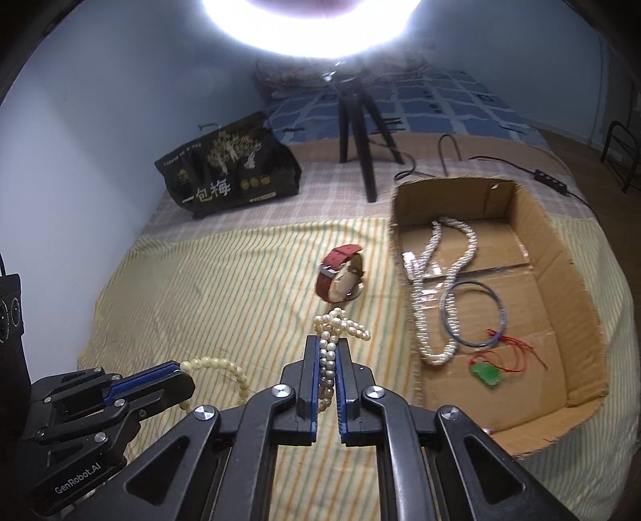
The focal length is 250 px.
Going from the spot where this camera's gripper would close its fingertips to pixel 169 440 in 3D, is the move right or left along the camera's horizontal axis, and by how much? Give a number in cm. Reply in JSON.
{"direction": "left", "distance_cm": 4.5}

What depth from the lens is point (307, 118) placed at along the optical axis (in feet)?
2.011

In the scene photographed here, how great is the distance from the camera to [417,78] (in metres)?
0.726

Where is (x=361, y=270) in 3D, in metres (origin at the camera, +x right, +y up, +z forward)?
(0.041, 0.009, 0.257)

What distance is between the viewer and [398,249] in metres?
0.220

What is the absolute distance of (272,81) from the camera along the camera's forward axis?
0.792 m

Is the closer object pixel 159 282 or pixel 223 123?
pixel 159 282

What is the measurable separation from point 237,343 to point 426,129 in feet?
1.829

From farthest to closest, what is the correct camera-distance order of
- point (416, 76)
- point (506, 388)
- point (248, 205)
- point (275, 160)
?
point (416, 76) → point (248, 205) → point (275, 160) → point (506, 388)

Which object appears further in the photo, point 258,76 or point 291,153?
point 258,76

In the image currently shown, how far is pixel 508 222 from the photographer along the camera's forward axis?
0.789ft

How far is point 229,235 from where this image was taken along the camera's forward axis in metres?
0.360

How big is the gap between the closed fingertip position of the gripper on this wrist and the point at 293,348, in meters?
0.118

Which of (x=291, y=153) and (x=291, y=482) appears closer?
(x=291, y=482)

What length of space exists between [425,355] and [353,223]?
18.4 cm

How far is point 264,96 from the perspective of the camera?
34.73 inches

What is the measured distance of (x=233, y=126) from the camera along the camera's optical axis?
28.6 centimetres

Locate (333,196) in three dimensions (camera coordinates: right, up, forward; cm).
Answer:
(1.7, 12.2, 35.5)

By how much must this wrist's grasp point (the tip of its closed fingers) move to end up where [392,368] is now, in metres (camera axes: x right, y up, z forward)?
(0.061, -0.043, 0.075)

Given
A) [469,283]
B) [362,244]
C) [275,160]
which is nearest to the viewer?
[469,283]

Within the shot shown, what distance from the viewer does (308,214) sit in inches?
13.52

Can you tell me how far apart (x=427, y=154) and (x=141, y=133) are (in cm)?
68.0

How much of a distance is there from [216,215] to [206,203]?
0.102 feet

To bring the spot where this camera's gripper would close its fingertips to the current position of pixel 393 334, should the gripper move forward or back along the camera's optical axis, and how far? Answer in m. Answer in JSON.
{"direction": "forward", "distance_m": 0.091}

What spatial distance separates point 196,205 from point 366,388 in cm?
44.0

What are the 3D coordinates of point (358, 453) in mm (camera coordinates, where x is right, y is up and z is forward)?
(31, -149, 170)

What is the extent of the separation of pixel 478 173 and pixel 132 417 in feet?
1.574
